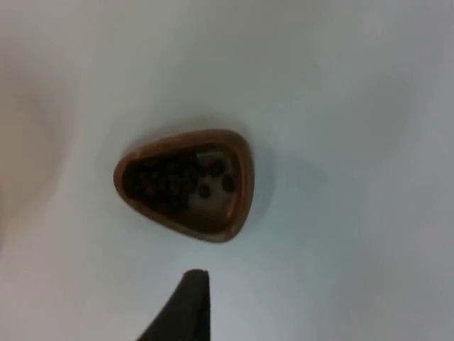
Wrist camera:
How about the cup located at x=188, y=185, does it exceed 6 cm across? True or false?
True.
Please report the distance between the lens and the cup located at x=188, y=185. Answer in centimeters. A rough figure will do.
31 cm.
